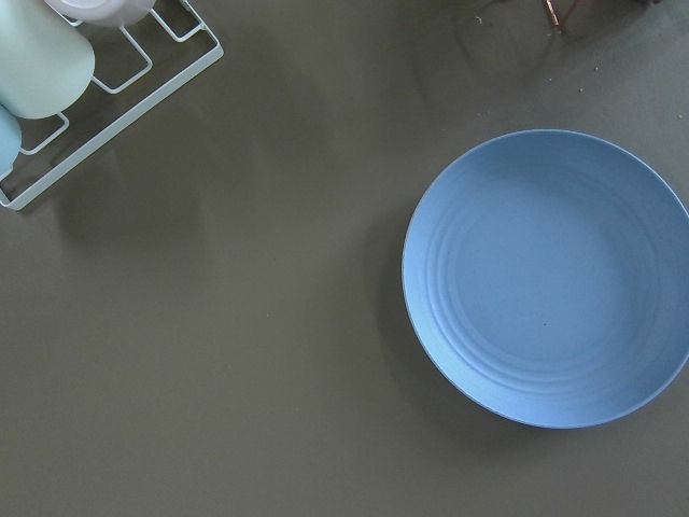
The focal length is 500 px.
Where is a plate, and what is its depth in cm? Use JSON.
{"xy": [546, 255], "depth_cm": 40.1}
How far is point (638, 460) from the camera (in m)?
0.378
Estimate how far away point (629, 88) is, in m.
0.422
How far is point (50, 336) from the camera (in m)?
0.409
